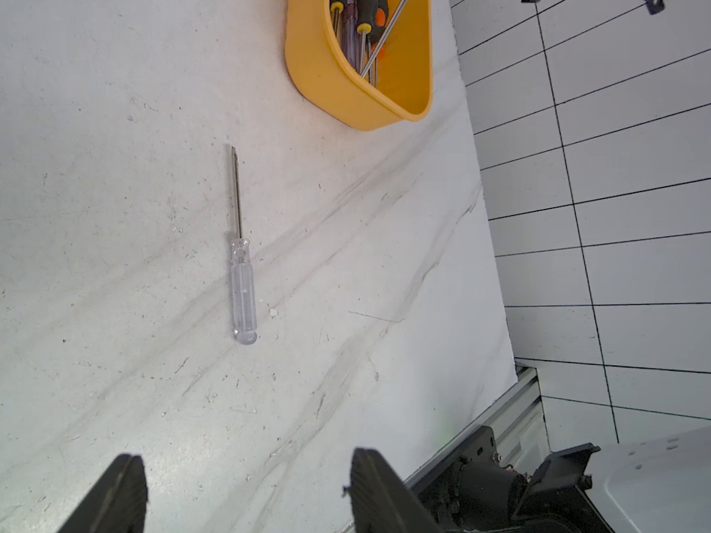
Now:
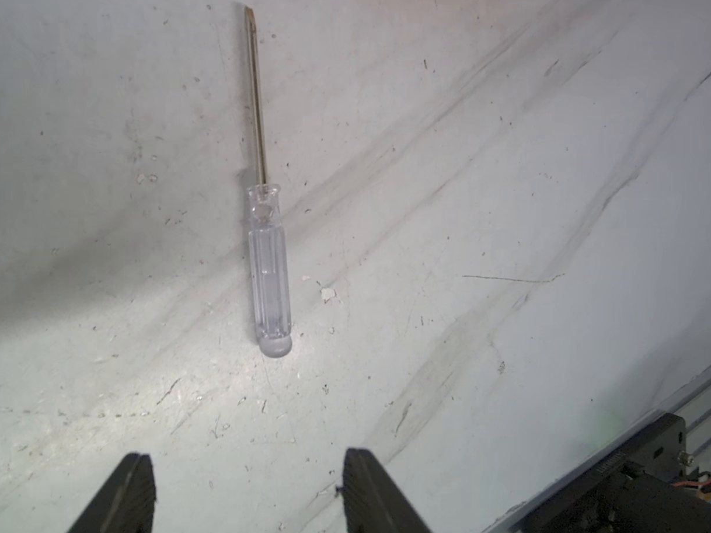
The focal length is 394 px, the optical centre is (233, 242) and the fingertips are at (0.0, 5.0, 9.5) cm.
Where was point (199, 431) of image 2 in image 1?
[199, 396]
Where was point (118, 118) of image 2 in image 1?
[164, 194]
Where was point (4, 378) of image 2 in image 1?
[89, 342]
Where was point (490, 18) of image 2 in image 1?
[350, 167]
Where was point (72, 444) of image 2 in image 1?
[123, 394]
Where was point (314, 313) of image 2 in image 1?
[266, 323]
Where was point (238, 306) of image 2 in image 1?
[223, 313]
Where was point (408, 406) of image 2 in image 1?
[323, 396]
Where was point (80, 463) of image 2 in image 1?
[126, 409]
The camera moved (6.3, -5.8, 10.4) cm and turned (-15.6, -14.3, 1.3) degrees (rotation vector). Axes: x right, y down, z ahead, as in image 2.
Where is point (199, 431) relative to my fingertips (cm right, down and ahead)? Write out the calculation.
Match in image 1: (199, 396)
Lens distortion: small
With the camera's turn undone = (199, 396) rotated by (15.6, 14.3, -1.3) degrees = (300, 282)
Shift in y = 282 - 431 = -149 px
Pixels from centre = 282 - 242 = 40 px
Depth = (focal length * move down - pixels from centre * move ahead) / shift = (394 * (-5.8) - 40 * 10.4) / (-149) = (-2285.2 - 416) / (-149) = -2701.2 / (-149) = 18.1 cm
Right of the camera ~ -1.6 cm
Down from the camera ~ 8.2 cm
From the fingertips = (right, down, depth) - fingertips = (-1.6, 8.2, 18.1) - (0.0, 5.0, 9.5) = (-1.6, 3.2, 8.6) cm
Would closing now pinch that exact spot? no
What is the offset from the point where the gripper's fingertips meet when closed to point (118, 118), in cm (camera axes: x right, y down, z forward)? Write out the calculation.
Match in image 1: (164, 194)
Lens distortion: small
With the camera's turn undone = (164, 194) rotated by (15.6, 14.3, -1.3) degrees = (260, 80)
Shift in x = 260 - 118 = 142 px
Pixels from centre = 260 - 233 = 27 px
Depth = (focal length * move right - pixels from centre * move ahead) / shift = (394 * 6.3 - 27 * 10.4) / 142 = (2482.2 - 280.8) / 142 = 2201.4 / 142 = 15.5 cm
Right of the camera ~ -4.6 cm
Down from the camera ~ -4.6 cm
From the fingertips = (right, down, depth) - fingertips = (-4.6, -4.6, 15.5) - (0.0, 5.0, 9.5) = (-4.6, -9.6, 6.0) cm
Would closing now pinch that exact spot? no
